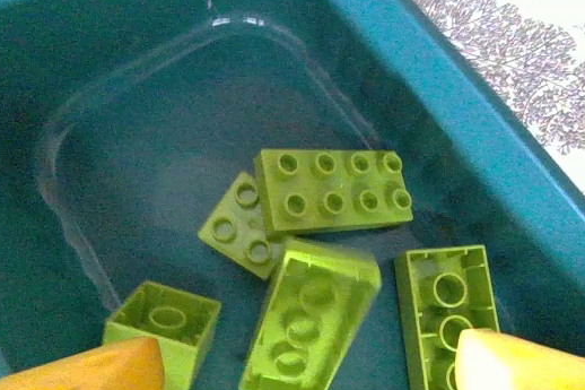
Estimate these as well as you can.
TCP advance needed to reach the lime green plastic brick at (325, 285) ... 0.05 m
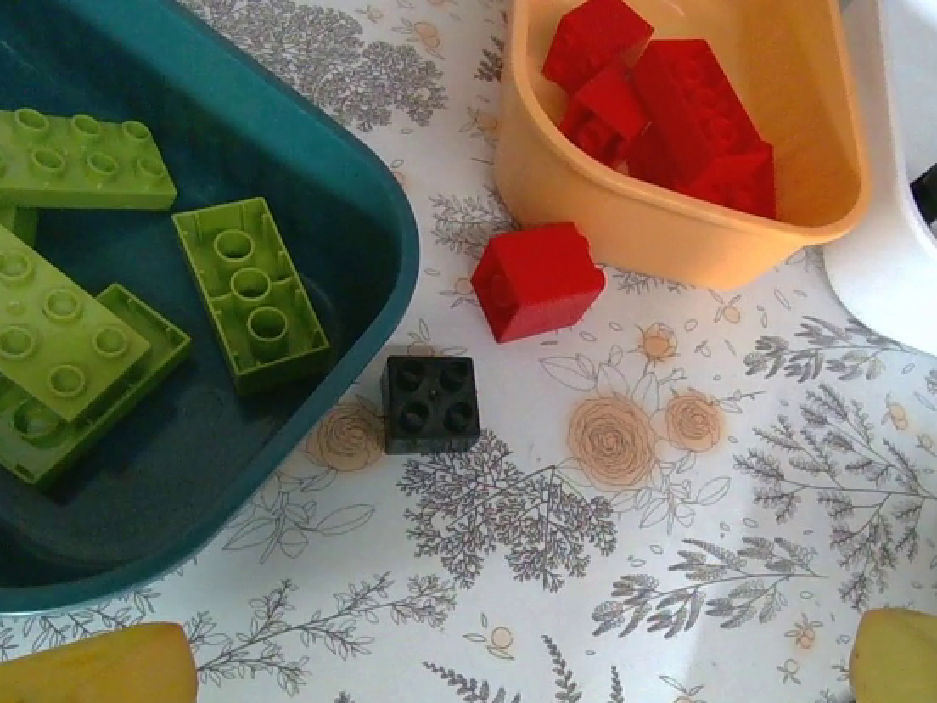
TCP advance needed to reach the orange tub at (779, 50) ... 0.33 m
